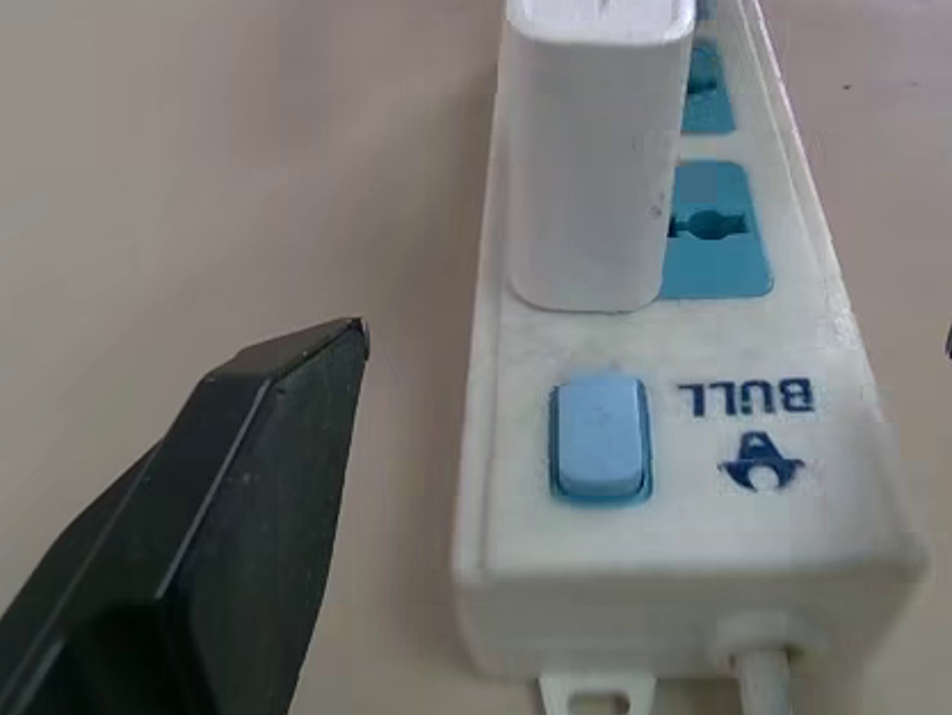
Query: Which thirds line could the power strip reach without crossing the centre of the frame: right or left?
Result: Right.
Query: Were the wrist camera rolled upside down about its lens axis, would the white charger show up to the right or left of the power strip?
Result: Right.
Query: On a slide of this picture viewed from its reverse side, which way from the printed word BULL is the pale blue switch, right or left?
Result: Right.
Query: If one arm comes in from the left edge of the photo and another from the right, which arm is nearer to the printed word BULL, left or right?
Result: Right.
